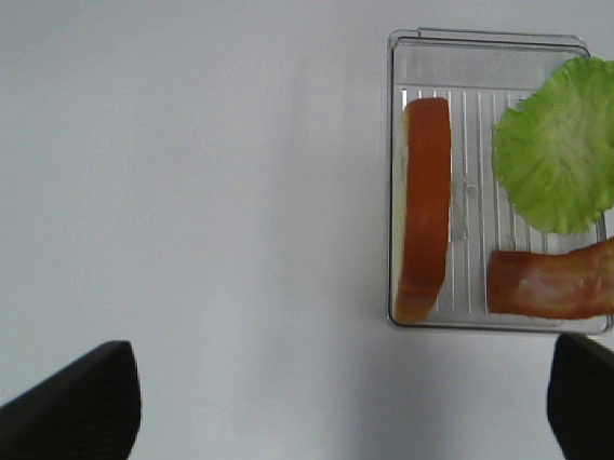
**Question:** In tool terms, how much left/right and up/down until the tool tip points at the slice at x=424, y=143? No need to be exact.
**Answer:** right by 0.04 metres, up by 0.02 metres

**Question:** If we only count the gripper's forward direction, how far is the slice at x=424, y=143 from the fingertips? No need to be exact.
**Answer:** 0.15 metres

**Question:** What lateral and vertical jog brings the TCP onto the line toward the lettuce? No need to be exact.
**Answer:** right by 0.15 metres, up by 0.00 metres

